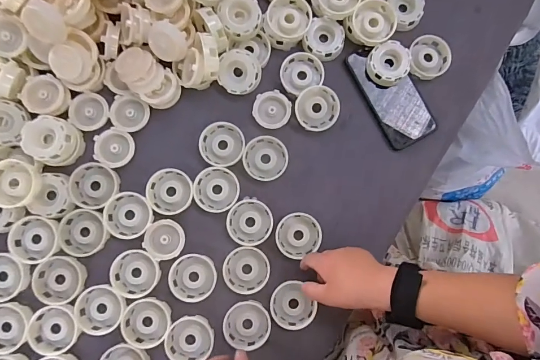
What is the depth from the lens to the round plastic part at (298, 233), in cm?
48.1
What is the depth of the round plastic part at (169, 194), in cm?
48.8
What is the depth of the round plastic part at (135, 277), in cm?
47.7
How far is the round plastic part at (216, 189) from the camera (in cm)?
49.4
